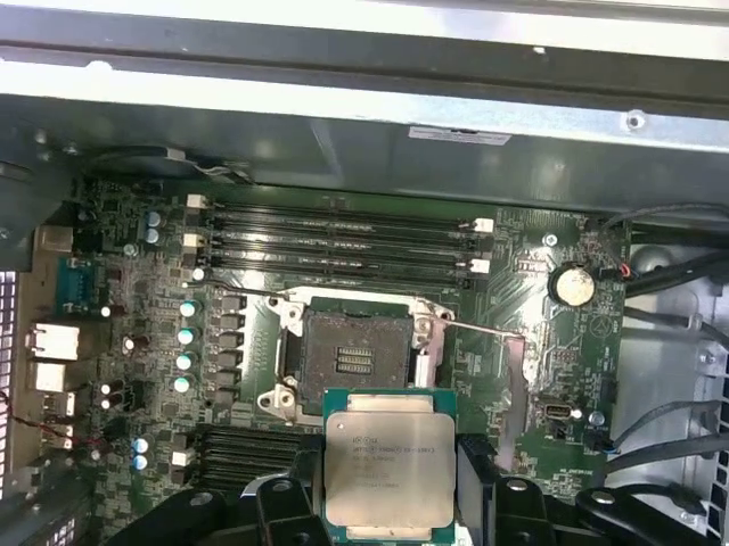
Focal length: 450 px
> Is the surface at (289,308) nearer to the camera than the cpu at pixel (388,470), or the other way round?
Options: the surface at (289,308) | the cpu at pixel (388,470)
the cpu at pixel (388,470)
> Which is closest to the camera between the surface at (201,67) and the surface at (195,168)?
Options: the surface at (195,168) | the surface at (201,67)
the surface at (201,67)
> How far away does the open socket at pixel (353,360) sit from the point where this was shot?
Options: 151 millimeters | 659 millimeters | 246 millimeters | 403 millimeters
246 millimeters
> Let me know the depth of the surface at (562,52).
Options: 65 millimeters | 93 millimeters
93 millimeters
